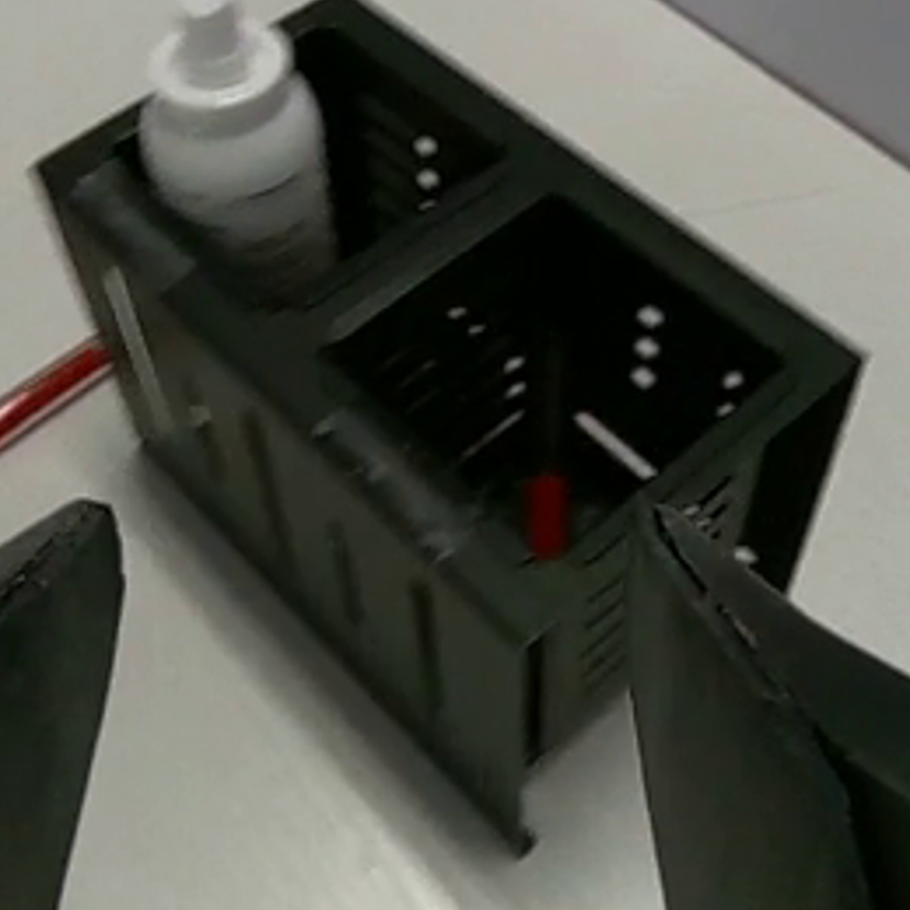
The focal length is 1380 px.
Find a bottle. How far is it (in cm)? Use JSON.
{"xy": [236, 138], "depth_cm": 32.9}
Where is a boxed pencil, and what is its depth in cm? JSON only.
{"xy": [544, 498], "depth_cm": 41.2}
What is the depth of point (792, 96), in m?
0.55
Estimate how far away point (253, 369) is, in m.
0.31
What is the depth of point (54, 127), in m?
0.56
